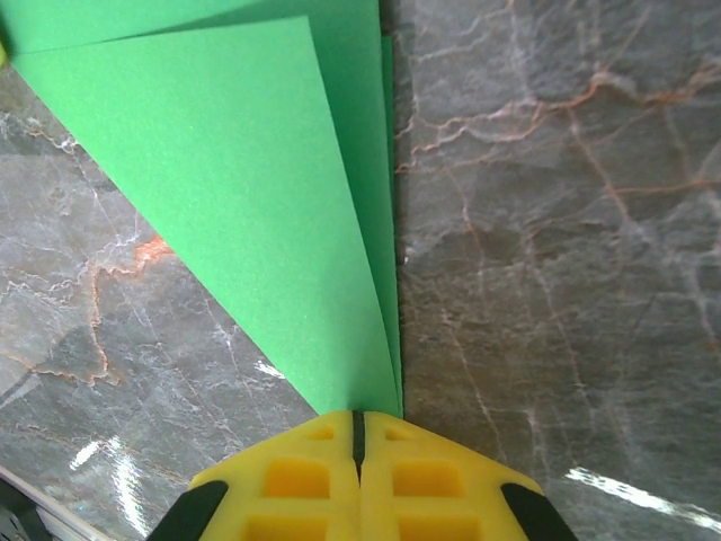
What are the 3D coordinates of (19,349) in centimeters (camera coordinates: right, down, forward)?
(-13.4, 3.2, 17.0)

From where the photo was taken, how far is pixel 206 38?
0.070m

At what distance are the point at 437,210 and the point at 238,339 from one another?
0.195 feet

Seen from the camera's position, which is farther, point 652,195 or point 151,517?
point 151,517

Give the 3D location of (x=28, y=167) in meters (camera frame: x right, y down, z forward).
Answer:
(-0.087, -0.026, 0.112)

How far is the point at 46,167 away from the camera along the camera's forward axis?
10.8 centimetres

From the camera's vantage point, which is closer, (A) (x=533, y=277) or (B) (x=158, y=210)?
(A) (x=533, y=277)

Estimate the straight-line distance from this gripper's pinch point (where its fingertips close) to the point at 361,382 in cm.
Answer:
1.4

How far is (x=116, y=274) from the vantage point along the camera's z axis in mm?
114

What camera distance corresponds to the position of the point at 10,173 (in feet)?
0.386

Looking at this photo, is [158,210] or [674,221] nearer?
[674,221]

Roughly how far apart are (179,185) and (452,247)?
0.056 m

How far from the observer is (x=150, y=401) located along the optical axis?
13.6cm

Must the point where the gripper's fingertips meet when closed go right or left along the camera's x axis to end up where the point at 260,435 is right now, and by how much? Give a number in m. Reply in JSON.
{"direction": "left", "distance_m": 0.027}

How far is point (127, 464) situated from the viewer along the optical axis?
0.168m

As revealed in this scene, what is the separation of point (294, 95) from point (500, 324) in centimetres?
4.7

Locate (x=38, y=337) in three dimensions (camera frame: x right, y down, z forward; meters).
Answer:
(-0.117, 0.025, 0.156)

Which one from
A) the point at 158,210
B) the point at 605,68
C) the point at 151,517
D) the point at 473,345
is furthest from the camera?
the point at 151,517

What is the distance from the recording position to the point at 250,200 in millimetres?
80

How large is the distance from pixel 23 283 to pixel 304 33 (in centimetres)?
13.7

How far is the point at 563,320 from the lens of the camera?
64 mm

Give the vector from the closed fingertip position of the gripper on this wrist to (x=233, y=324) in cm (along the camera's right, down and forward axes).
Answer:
(-3.0, -2.2, 0.6)

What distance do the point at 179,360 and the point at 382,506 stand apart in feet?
0.260

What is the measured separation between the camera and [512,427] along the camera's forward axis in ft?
0.248

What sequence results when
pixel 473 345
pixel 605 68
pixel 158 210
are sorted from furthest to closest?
pixel 158 210 > pixel 473 345 > pixel 605 68

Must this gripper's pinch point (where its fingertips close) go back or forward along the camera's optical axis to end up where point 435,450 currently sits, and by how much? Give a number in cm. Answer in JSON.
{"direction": "back", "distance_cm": 2.1}
